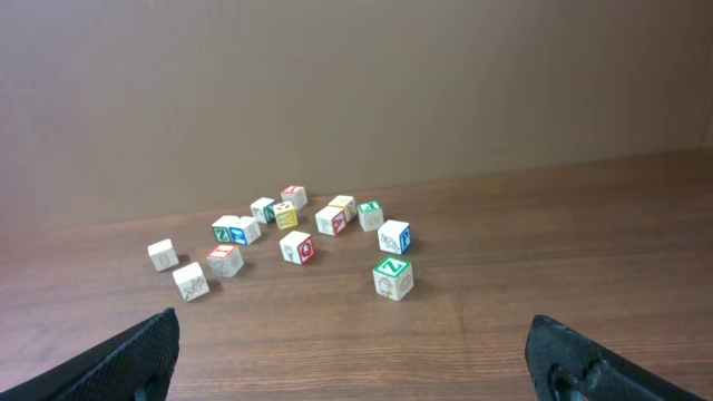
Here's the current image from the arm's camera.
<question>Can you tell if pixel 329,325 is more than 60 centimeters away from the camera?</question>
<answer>No</answer>
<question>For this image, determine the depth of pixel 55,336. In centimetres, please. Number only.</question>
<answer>40.9</answer>
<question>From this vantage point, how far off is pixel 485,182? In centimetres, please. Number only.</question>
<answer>59.2</answer>
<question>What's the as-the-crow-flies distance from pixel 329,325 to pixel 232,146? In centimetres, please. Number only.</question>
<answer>38.7</answer>
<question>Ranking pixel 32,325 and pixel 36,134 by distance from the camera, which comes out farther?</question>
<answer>pixel 36,134</answer>
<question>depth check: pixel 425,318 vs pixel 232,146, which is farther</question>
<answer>pixel 232,146</answer>
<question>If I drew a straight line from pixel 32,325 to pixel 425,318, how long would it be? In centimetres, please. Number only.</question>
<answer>46.9</answer>
